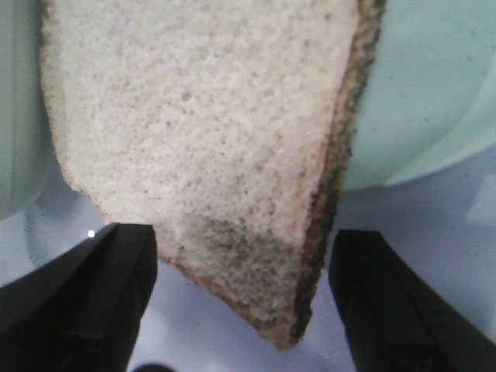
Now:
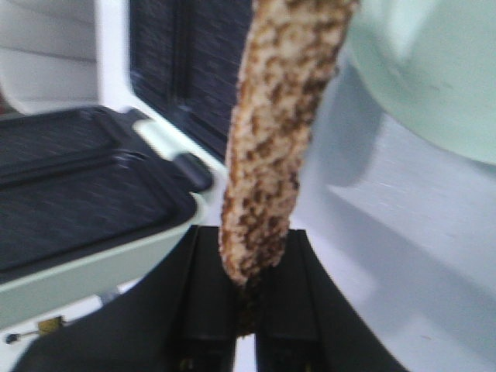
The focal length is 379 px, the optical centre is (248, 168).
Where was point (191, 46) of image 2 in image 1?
out of view
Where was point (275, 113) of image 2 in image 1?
moved
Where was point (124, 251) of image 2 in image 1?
out of view
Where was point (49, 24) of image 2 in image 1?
out of view
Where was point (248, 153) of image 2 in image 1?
moved
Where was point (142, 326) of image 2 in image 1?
on the gripper
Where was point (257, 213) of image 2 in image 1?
moved
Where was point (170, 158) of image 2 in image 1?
out of view
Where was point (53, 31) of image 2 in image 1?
out of view
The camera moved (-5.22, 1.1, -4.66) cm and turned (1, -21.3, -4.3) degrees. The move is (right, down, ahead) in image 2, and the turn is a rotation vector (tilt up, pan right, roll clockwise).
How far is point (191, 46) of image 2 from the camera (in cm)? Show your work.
Same point in image 1: out of view, so can't triangulate
Depth by eye ~ 30.6 cm
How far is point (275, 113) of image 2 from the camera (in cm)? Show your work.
Same point in image 1: it moved, so can't triangulate
Depth by eye ~ 7.0 cm
